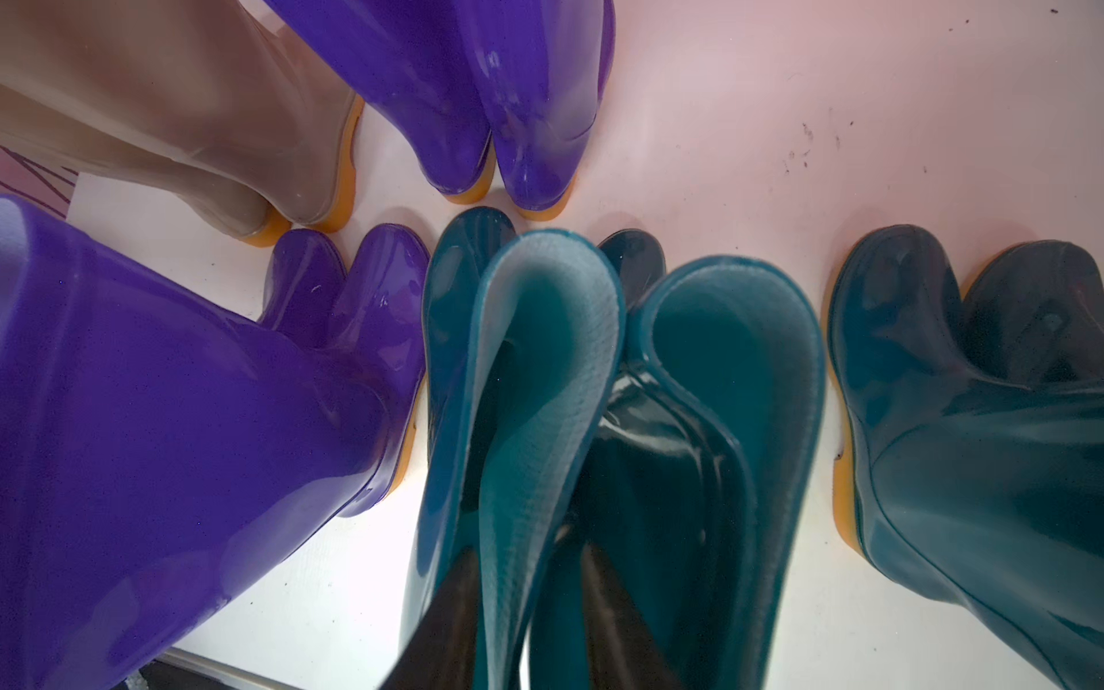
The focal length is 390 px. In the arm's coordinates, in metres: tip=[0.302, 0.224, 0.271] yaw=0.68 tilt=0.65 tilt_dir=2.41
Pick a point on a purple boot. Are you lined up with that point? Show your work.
Purple boot: at (197, 429)
Where the gripper would land if lowered straight down: (535, 565)
Offset right in the image: about -0.151 m
Offset up in the image: about 0.028 m
Image right, in the arm's axes = (cos(yaw), sin(yaw)) = (cos(0.68), sin(0.68)) = (0.778, 0.629)
Image up, in the arm's axes = (-sin(yaw), cos(yaw)) = (-0.629, 0.778)
Move = offset right * image right + offset up * image up = -0.151 * (0.778, 0.629) + 0.028 * (-0.629, 0.778) = (-0.135, -0.073) m
Target = tip + move = (0.302, 0.224) + (-0.135, -0.073) = (0.167, 0.151) m
Distance to move = sqrt((-0.135)^2 + (-0.073)^2) = 0.153 m
Lined up (within 0.02 m)? 0.153 >= 0.02, so no
